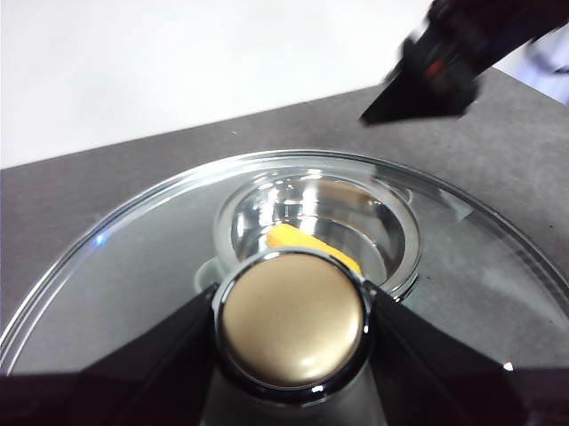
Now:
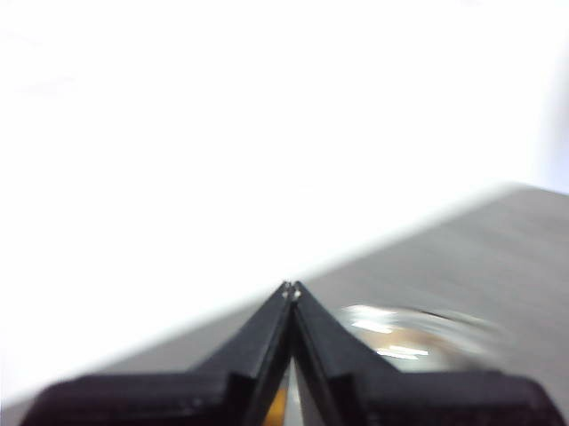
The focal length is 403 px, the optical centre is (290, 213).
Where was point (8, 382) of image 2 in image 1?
out of view
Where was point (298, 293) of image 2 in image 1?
on the gripper
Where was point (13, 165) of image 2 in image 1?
out of view
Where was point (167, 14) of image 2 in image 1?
out of view
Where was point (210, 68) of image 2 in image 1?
out of view
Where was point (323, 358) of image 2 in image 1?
on the gripper
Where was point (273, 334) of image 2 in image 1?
on the gripper
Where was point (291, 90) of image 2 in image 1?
out of view
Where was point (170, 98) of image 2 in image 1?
out of view
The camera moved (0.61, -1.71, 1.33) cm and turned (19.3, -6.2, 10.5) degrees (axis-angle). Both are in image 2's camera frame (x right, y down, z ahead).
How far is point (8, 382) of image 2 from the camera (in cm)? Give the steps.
In image 1: out of view, so can't triangulate
Estimated depth: about 69.6 cm
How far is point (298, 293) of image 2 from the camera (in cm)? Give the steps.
In image 1: it moves with the camera, so can't triangulate
Estimated depth: about 11.9 cm
